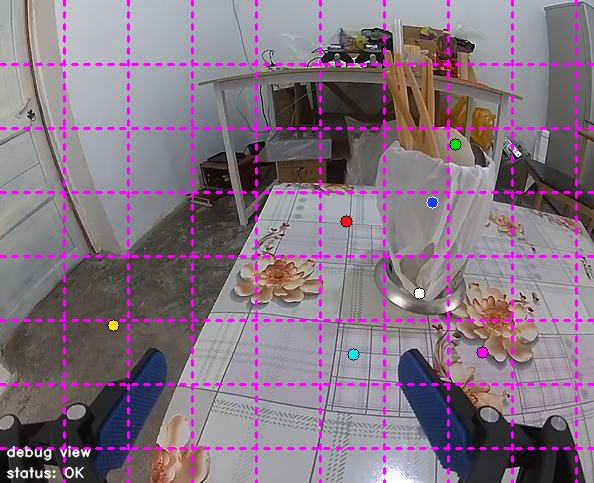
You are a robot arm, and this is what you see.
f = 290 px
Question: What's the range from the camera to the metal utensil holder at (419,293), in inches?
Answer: 10.3 inches

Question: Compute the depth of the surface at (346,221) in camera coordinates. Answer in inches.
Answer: 17.9 inches

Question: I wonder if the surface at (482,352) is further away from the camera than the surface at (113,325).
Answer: no

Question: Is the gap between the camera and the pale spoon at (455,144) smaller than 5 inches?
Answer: no

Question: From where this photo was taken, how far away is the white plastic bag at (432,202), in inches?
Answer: 8.7 inches

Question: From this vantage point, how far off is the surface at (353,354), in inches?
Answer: 10.0 inches

